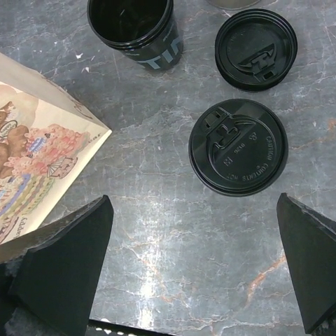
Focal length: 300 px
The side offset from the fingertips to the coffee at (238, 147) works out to 3.8 cm right.
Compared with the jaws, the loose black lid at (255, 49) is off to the right.
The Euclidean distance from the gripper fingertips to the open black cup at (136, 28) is 28.7 cm.
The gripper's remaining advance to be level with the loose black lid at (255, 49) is 25.1 cm.
